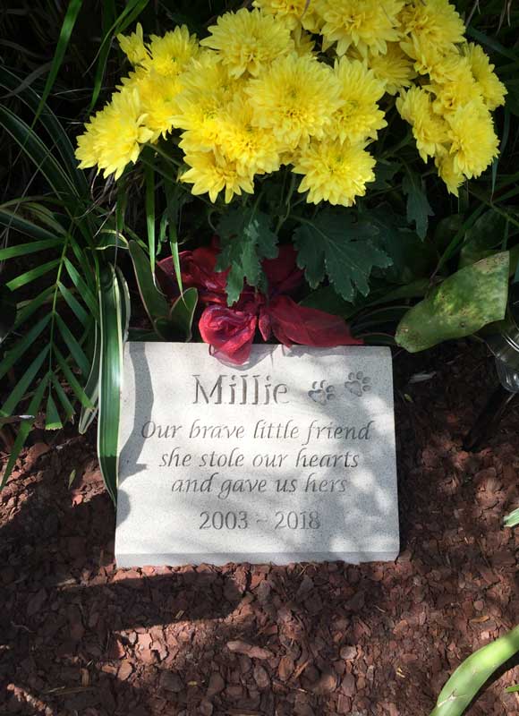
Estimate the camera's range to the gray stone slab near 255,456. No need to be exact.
1.07 metres.
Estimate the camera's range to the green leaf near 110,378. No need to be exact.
1.03 metres.
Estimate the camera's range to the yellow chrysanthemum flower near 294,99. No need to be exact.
0.86 metres.
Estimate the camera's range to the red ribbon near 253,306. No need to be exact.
1.08 metres.
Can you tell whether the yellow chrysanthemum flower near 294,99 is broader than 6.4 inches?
Nope.
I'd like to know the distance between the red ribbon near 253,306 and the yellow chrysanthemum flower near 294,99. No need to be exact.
0.27 metres.
